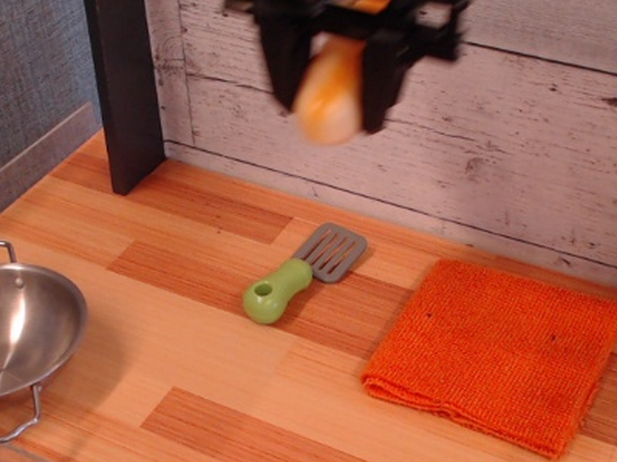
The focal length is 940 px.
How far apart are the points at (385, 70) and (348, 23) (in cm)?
2.4
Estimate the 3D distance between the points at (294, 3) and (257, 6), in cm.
1.6
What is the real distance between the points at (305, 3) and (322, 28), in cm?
1.2
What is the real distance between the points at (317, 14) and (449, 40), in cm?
5.5
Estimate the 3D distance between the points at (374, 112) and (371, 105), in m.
0.003
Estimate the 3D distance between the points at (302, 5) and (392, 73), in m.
0.05
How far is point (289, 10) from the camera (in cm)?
37.9
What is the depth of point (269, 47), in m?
0.39
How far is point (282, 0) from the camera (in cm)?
37.7
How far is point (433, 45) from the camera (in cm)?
37.1
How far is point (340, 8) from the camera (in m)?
0.38
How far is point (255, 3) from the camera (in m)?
0.39
